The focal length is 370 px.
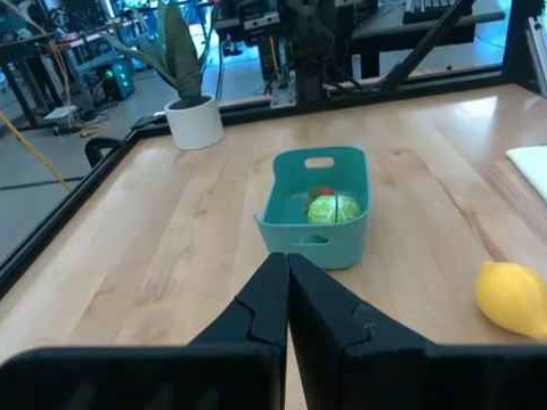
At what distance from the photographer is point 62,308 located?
0.35 m

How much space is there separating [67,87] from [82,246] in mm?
3864

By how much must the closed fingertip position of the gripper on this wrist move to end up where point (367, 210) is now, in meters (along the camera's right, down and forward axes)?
(0.072, -0.016, 0.198)

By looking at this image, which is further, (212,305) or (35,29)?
(35,29)

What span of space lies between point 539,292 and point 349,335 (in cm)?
24.6

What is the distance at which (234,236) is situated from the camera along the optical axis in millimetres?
413

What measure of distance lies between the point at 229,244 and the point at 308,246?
4.43 inches

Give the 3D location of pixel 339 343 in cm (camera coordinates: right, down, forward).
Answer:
(1.1, 2.3, 6.1)

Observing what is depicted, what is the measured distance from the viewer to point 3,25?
332.2 cm

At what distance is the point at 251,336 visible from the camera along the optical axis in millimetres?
60

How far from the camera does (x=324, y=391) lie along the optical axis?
0.232ft

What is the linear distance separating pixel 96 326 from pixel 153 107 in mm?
3703

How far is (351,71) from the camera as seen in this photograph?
3.415ft

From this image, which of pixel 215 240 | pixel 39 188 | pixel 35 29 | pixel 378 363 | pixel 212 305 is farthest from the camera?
pixel 35 29

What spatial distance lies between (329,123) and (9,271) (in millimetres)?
520

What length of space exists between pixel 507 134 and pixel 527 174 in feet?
0.40

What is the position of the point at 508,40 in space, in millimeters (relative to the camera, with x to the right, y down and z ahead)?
(399, -280, 644)

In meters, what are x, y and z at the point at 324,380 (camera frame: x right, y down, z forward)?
(0.010, 0.034, 0.070)

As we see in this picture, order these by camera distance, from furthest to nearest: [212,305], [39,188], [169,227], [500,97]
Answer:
[39,188]
[500,97]
[169,227]
[212,305]

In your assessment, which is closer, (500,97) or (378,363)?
(378,363)

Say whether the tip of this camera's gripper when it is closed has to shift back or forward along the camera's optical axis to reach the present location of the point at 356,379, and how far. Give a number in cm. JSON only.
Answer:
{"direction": "back", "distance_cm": 5.5}

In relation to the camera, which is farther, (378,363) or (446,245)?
(446,245)

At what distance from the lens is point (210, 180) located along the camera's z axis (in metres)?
0.54

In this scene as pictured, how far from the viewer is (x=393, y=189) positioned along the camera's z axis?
441 mm

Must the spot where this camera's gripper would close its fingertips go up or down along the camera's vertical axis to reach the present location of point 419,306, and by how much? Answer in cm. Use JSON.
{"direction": "down", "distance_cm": 6.0}

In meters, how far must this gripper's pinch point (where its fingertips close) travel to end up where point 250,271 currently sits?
0.25

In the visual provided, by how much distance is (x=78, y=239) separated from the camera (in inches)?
17.96
